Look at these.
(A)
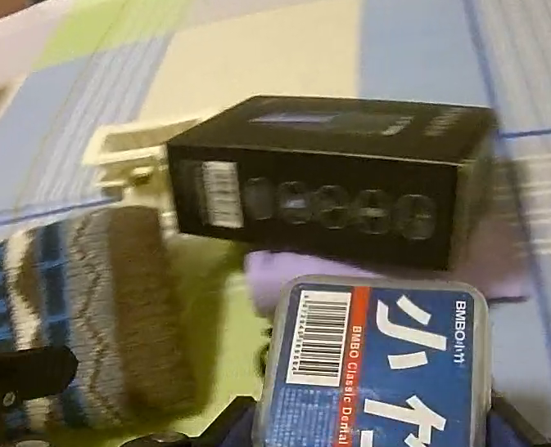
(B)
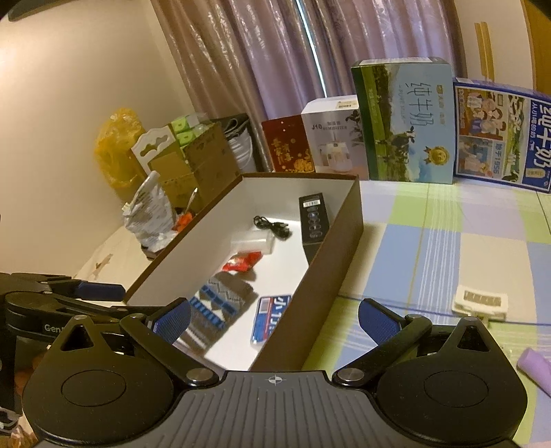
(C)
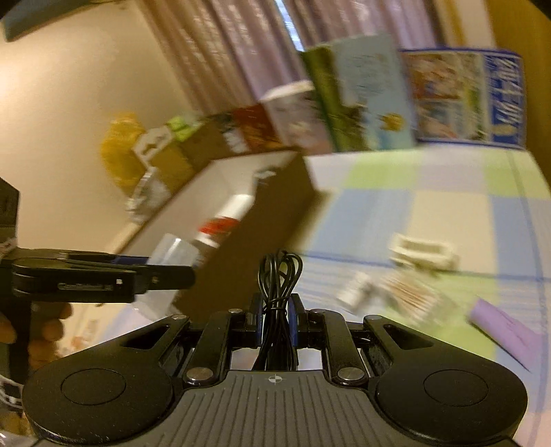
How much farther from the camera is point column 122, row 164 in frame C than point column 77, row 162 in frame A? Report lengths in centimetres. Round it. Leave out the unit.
99
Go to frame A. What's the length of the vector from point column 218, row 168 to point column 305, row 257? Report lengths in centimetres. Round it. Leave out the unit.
5
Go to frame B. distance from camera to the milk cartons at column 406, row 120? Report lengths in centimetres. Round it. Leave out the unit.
43
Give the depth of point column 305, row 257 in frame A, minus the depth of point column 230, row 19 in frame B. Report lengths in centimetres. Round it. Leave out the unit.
-87
